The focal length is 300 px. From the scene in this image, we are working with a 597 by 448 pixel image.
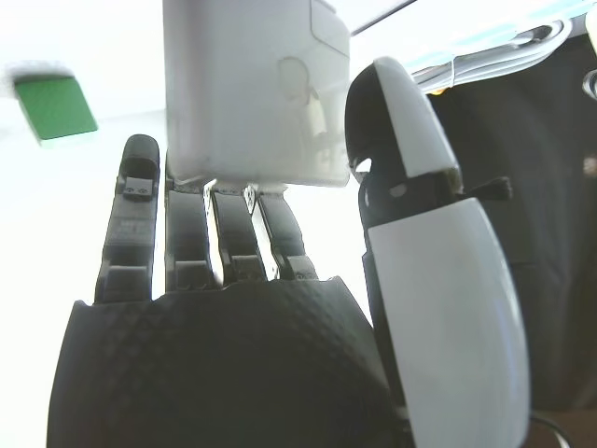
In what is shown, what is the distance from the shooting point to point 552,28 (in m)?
0.256
